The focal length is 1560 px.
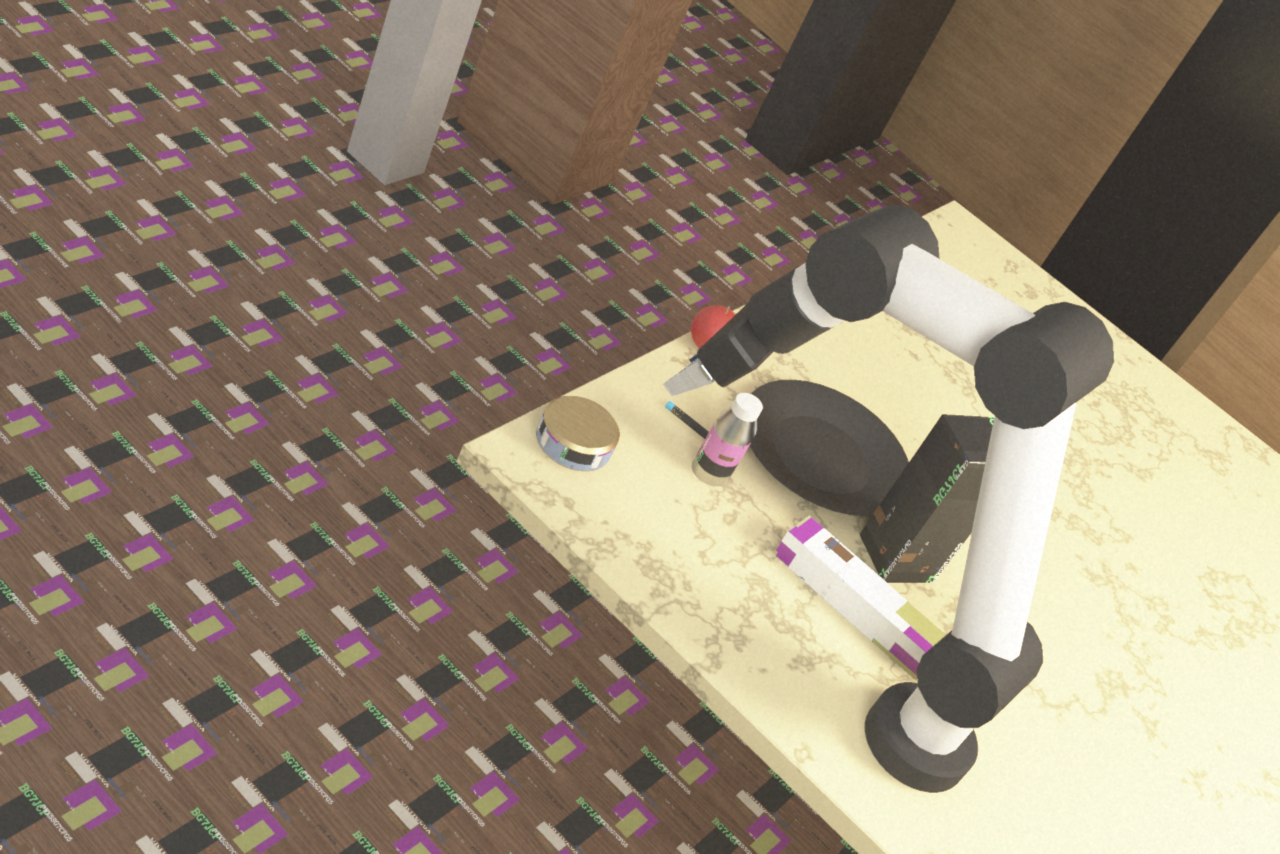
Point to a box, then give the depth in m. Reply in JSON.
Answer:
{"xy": [858, 594], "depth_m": 1.603}

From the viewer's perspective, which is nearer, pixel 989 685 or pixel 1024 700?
pixel 989 685

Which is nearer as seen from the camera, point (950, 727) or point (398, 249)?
point (950, 727)

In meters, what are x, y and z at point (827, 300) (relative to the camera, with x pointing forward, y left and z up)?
(1.369, -0.165, 0.111)

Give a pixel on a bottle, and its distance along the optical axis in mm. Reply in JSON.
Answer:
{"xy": [727, 441], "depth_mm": 1653}

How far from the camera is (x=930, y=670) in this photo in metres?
1.427

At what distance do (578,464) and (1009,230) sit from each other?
269.3 centimetres

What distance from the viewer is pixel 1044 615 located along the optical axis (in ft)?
5.728

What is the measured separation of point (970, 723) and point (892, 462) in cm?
46.3

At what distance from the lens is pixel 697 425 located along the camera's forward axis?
1746mm

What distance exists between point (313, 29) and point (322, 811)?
2.047 meters

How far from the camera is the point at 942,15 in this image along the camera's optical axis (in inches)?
155.10

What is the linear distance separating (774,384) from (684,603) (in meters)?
0.377

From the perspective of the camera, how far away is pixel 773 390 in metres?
1.830

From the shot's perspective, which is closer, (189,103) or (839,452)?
(839,452)

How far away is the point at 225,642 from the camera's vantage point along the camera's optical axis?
2325mm

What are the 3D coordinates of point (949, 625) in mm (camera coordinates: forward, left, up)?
(1677, -334, -214)

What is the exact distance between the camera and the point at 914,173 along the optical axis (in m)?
4.154

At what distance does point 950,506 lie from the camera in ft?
5.286
